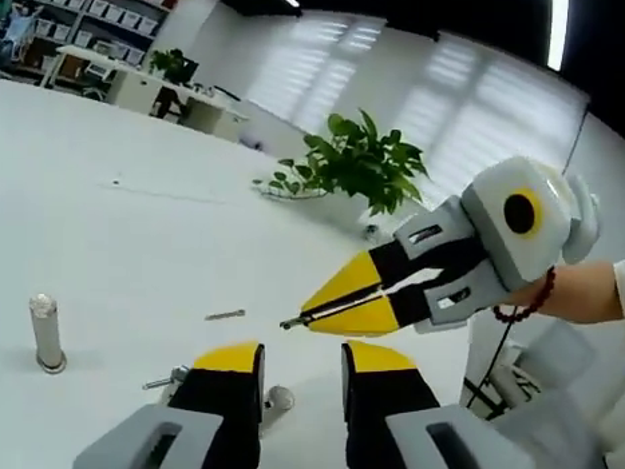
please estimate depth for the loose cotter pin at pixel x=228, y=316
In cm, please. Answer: 29.6 cm
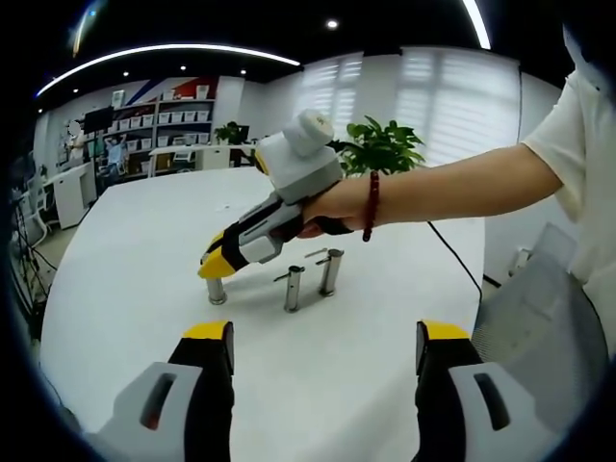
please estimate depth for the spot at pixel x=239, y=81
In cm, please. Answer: 396.0 cm
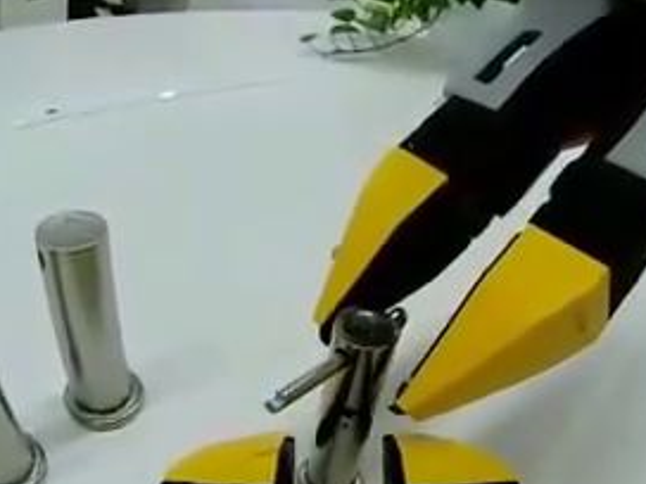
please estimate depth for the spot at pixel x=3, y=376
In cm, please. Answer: 14.6 cm
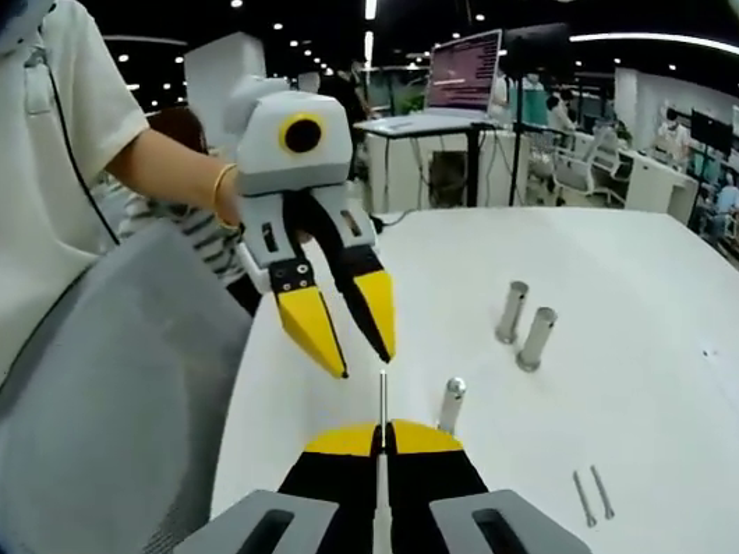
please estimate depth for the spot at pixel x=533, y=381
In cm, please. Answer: 23.3 cm
